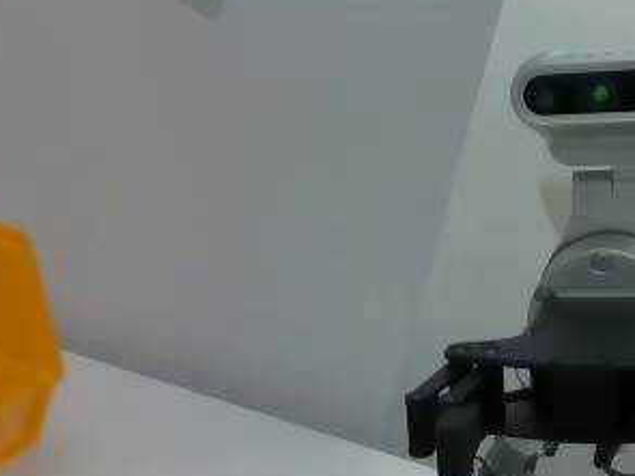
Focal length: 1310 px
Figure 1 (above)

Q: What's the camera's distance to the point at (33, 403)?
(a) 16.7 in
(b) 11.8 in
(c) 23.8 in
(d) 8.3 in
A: (c)
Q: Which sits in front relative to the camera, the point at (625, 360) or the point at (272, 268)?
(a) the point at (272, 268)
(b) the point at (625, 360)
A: (b)
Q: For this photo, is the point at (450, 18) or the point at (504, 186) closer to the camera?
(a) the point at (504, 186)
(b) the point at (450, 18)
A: (b)
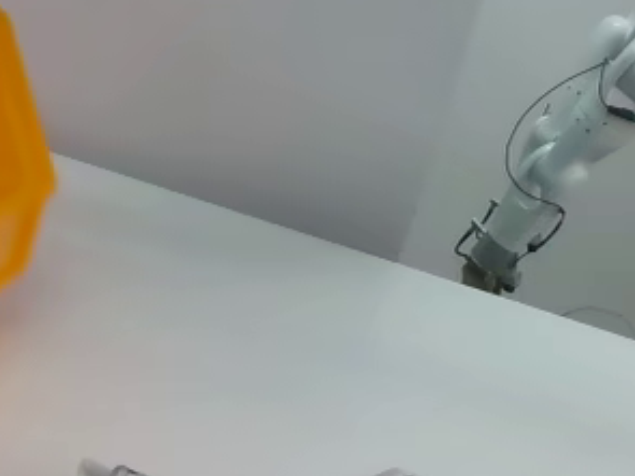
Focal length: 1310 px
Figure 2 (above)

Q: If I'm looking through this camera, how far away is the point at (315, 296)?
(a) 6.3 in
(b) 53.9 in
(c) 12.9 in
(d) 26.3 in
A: (d)
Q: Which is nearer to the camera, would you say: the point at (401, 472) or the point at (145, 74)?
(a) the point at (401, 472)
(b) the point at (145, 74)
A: (a)
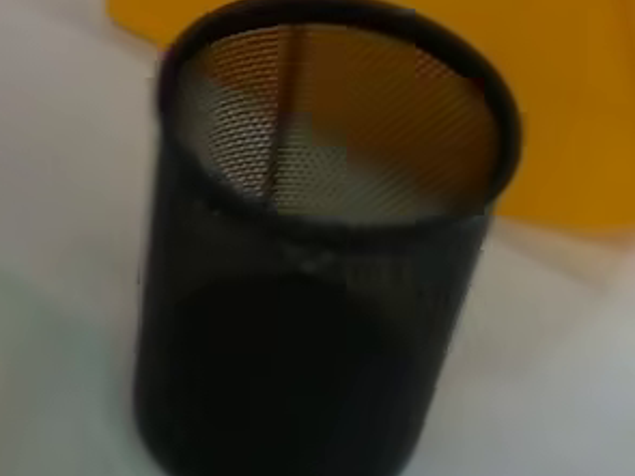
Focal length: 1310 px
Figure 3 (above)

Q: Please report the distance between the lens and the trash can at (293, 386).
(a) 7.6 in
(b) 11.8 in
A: (b)
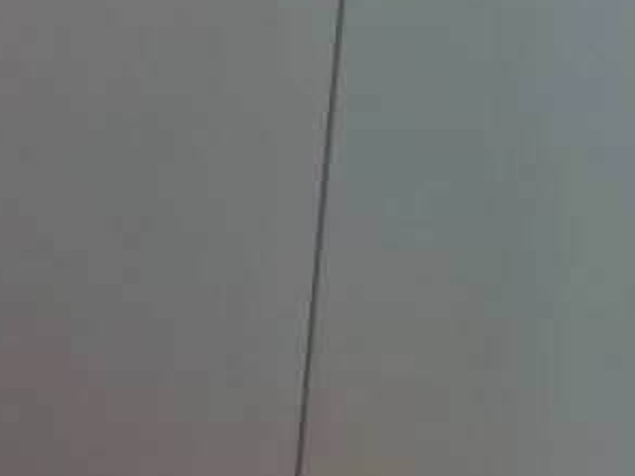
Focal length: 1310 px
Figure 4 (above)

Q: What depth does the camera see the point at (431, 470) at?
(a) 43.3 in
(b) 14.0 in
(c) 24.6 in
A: (c)
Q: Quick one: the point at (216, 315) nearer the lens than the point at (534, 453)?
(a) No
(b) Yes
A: (b)
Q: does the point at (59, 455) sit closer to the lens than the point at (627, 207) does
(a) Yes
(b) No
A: (a)
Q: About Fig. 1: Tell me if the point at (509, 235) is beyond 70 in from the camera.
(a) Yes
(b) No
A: (a)
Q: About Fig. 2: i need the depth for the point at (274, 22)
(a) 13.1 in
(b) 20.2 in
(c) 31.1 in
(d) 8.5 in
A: (c)
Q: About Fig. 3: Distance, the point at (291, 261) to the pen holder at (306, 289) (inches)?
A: 0.3 in
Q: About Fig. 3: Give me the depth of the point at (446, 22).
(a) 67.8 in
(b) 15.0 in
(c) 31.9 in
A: (b)
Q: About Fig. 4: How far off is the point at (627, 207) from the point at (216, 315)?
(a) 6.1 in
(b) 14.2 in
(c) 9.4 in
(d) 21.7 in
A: (b)
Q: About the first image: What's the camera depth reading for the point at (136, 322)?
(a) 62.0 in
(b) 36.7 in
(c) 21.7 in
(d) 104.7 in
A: (b)
